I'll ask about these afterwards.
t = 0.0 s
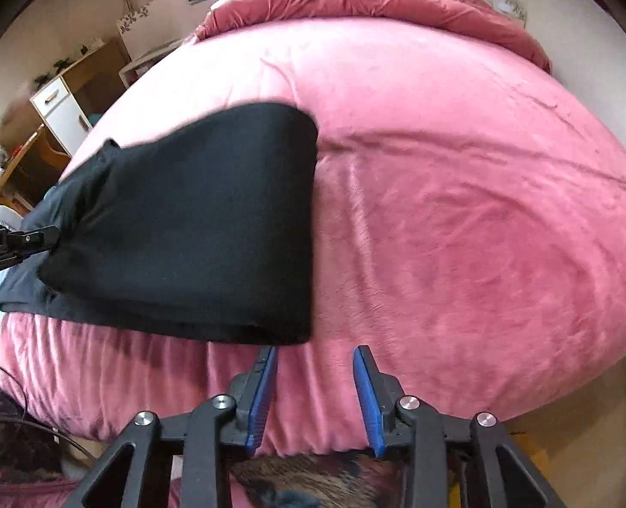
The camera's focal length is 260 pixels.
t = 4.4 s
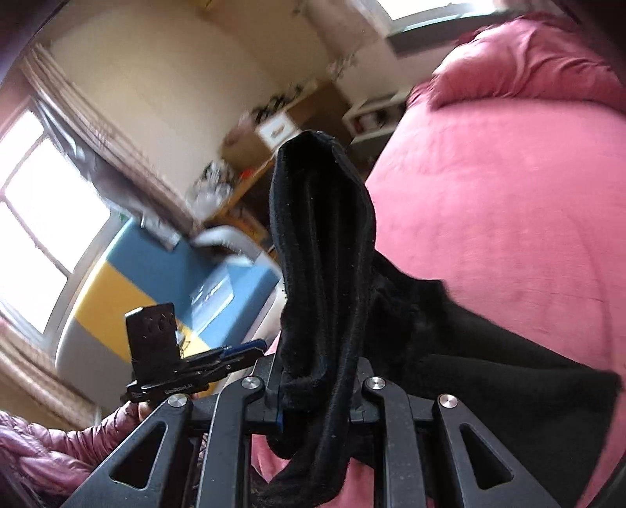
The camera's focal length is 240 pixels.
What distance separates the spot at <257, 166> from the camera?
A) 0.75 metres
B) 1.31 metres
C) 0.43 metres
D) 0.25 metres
B) 1.31 metres

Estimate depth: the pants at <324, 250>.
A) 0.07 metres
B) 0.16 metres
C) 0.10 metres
C) 0.10 metres

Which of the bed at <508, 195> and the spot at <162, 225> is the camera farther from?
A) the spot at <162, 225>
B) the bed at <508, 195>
A) the spot at <162, 225>

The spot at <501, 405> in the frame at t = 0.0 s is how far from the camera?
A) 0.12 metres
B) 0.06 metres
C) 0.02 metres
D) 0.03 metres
A) 0.12 metres

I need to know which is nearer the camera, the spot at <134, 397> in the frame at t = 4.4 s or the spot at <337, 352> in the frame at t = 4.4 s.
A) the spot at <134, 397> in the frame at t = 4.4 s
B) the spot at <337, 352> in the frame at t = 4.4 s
B) the spot at <337, 352> in the frame at t = 4.4 s

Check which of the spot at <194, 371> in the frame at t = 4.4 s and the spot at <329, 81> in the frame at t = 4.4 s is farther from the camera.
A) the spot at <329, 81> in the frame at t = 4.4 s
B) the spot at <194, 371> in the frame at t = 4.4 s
A) the spot at <329, 81> in the frame at t = 4.4 s

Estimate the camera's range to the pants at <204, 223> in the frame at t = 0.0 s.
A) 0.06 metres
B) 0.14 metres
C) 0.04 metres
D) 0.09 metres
B) 0.14 metres

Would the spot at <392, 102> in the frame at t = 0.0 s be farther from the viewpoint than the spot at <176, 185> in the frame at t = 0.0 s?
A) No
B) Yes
B) Yes

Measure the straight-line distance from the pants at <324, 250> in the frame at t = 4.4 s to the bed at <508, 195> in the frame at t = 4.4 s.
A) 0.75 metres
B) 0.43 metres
B) 0.43 metres

